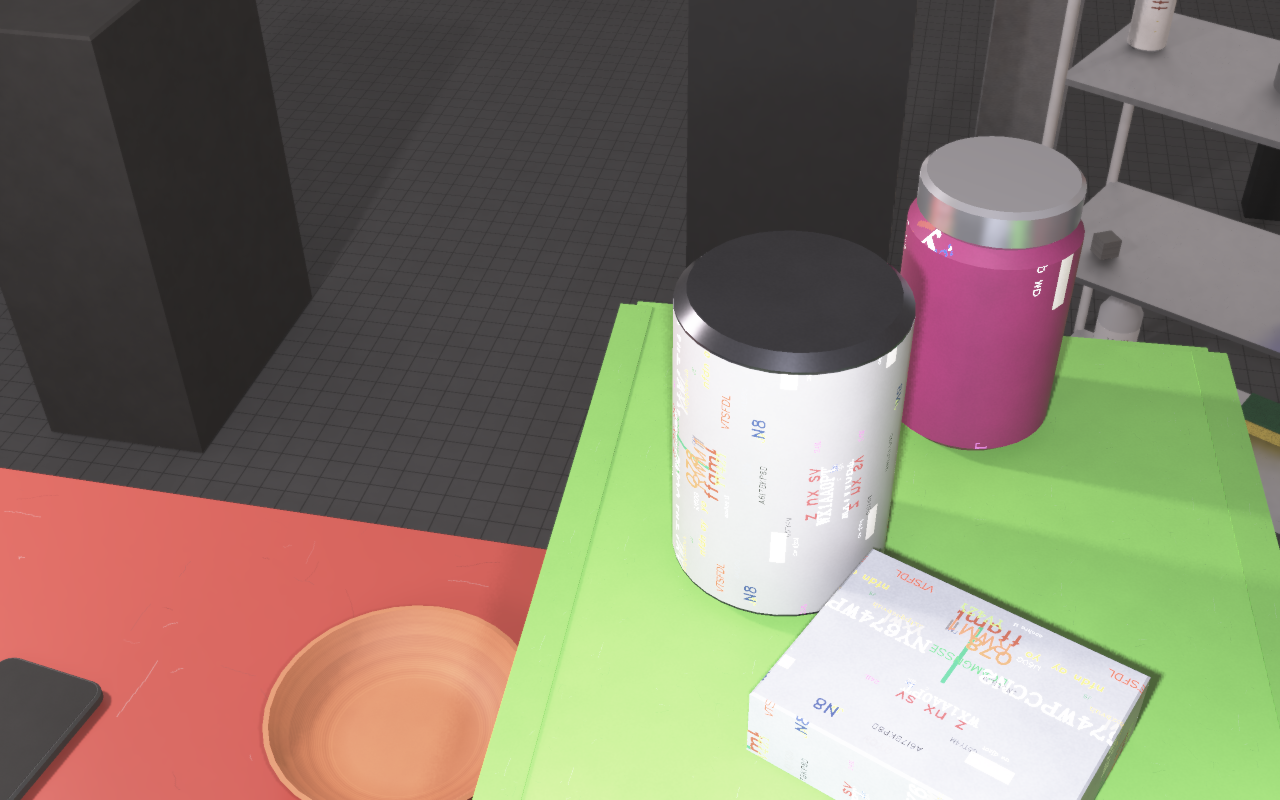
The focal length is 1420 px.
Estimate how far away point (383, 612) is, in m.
0.837
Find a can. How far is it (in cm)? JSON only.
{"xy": [785, 416], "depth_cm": 41.7}
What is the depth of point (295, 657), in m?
0.811
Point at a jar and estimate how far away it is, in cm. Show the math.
Location: (989, 288)
Edge pixels: (951, 447), (1013, 138)
Size in the image = √((1013 − 951)² + (447 − 138)²) = 315 px
Actual size ≈ 11.5 cm
Distance from the camera = focal length × actual size ÷ size in the image = 1420 × 11.5 ÷ 315 = 51.8 cm
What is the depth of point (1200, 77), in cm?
193.2
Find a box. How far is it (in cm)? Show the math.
Location: (940, 698)
Edge pixels: (791, 645), (1100, 787)
Size in the image = √((1100 − 791)² + (787 − 645)²) = 340 px
Actual size ≈ 9.5 cm
Distance from the camera = focal length × actual size ÷ size in the image = 1420 × 9.5 ÷ 340 = 39.7 cm
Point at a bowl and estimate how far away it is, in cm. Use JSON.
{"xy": [389, 707], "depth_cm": 81.4}
